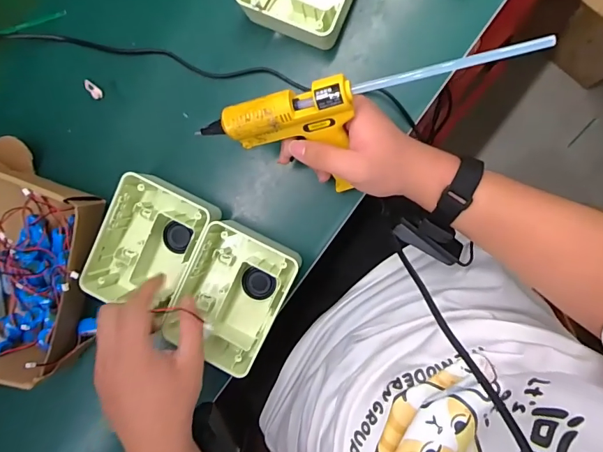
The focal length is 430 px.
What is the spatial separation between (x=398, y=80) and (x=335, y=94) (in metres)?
0.058

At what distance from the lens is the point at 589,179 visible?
1100 millimetres

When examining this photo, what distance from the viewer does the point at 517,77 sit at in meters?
1.058

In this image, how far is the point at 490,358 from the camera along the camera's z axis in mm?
408

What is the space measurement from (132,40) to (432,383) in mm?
485

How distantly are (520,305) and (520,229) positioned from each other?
12.0 centimetres

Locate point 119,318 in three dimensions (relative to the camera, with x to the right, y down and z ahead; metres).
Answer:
(-0.173, 0.088, 0.408)

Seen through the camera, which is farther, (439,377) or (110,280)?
(110,280)

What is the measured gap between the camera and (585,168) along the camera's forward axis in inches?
43.26

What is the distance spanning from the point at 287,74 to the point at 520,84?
0.831 m

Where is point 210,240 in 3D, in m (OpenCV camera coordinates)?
(-0.098, 0.016, 0.461)

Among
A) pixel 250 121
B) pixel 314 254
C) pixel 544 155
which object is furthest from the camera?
pixel 544 155

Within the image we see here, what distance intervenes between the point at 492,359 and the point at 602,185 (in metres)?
0.934

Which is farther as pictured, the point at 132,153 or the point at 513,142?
the point at 513,142

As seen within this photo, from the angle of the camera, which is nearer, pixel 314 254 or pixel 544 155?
pixel 314 254

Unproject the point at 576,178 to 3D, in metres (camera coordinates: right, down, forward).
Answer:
(0.707, -0.123, 1.107)

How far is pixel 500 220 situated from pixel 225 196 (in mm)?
294

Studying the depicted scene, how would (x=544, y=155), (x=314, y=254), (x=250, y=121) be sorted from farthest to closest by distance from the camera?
(x=544, y=155) > (x=314, y=254) > (x=250, y=121)

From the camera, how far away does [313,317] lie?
1.884 ft

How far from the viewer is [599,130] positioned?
107.4 cm

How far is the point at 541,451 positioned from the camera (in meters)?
0.260

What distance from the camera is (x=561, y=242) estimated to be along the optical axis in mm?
392

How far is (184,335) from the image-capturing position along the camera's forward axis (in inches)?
16.74
